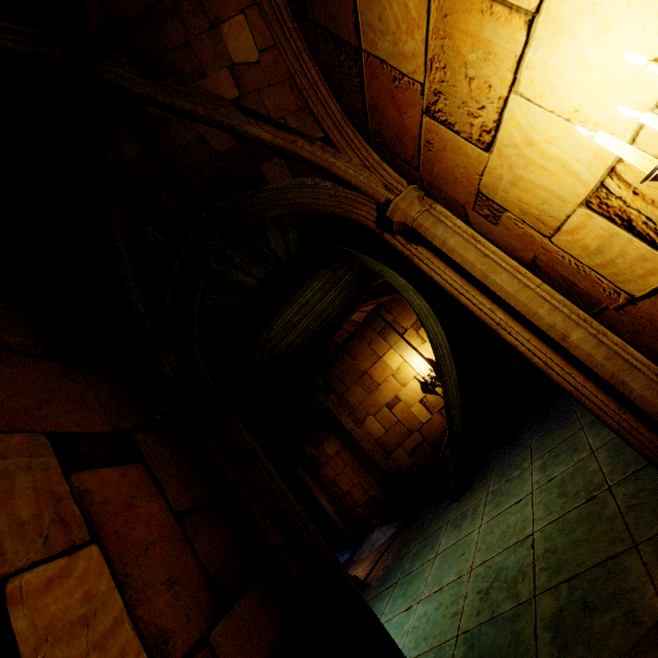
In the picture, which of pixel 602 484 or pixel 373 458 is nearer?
pixel 602 484

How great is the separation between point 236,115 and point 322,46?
100cm

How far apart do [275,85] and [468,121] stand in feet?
6.84

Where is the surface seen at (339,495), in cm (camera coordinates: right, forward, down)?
(41, 1250, 631)

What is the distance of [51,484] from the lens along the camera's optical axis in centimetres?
180

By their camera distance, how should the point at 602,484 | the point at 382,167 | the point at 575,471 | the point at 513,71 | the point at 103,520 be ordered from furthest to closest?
the point at 575,471, the point at 602,484, the point at 382,167, the point at 103,520, the point at 513,71

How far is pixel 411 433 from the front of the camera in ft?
35.9

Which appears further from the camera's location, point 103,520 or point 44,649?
point 103,520

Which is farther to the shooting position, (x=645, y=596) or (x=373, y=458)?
(x=373, y=458)

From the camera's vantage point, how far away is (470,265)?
9.70 feet

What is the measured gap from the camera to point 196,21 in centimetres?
279

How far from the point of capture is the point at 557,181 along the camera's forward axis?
6.52ft

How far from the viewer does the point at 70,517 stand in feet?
5.74

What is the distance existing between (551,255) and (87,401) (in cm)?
367

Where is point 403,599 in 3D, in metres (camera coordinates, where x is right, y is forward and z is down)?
(1.30, 5.73, 4.72)

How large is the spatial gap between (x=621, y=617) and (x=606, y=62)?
370cm

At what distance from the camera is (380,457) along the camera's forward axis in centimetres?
1053

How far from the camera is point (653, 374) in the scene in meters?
2.49

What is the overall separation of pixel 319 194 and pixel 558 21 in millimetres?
2695

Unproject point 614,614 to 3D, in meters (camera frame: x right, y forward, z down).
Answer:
(2.25, 2.60, 2.25)

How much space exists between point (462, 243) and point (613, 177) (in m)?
1.31

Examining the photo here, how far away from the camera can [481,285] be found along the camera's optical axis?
9.76 feet

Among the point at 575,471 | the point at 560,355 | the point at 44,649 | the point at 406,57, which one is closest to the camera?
the point at 44,649
